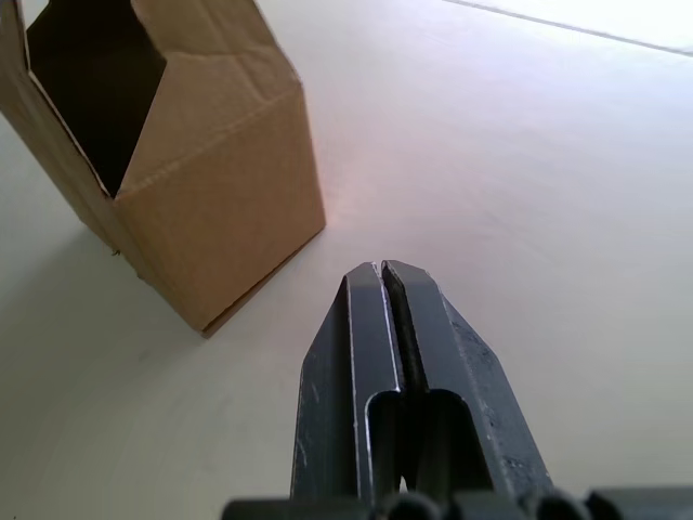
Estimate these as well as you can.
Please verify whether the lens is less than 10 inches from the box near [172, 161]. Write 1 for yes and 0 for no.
1
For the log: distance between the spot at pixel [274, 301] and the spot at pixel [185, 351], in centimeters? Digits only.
3.5
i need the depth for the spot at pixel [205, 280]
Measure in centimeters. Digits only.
14.3
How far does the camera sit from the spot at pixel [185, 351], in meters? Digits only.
0.150
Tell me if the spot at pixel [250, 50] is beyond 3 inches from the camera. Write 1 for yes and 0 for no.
1
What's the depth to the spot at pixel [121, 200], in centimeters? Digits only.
10.9
